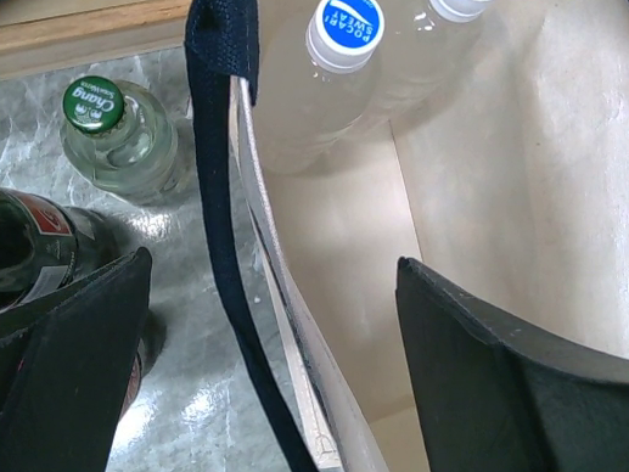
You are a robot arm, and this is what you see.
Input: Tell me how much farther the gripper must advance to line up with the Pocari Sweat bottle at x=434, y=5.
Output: approx. 0.137m
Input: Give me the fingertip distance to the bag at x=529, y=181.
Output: approx. 0.183m
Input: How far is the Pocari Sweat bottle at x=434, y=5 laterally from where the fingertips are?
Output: right 0.072m
